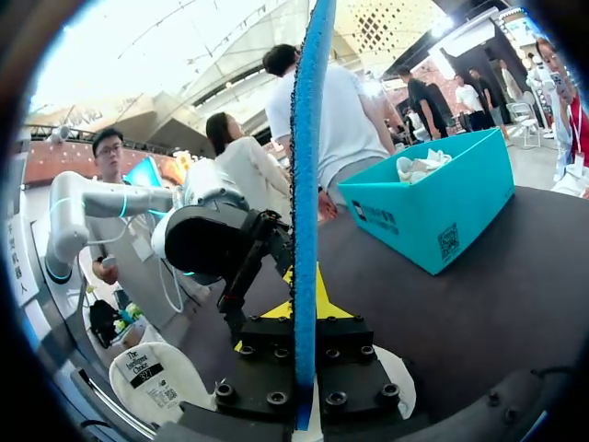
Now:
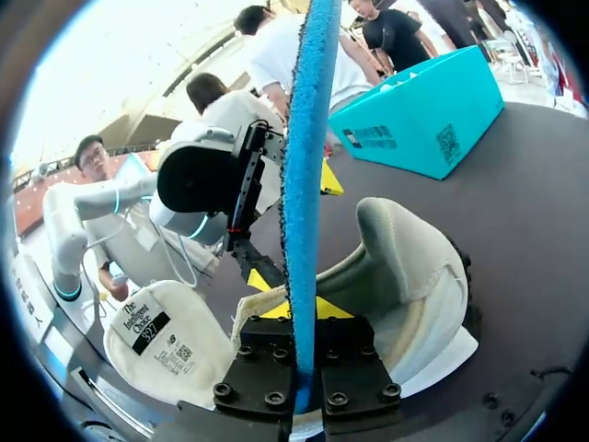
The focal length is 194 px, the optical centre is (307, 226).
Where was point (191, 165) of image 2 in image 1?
[199, 232]
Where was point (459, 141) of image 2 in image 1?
[460, 239]
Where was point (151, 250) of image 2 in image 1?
[144, 262]
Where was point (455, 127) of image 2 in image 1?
[458, 225]
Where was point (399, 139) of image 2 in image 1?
[402, 229]
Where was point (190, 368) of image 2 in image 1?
[173, 406]
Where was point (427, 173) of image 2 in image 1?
[422, 266]
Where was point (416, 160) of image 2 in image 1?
[414, 252]
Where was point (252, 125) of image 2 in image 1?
[261, 215]
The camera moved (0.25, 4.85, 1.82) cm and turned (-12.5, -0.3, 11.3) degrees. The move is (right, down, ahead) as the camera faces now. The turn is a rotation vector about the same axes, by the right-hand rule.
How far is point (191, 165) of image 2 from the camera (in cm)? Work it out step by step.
Same point in image 1: (199, 232)
Lens distortion: too large to triangulate
Depth ≈ 14.5 cm
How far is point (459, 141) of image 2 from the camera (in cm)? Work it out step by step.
Same point in image 1: (460, 239)
Lens distortion: too large to triangulate
Depth ≈ 19.6 cm
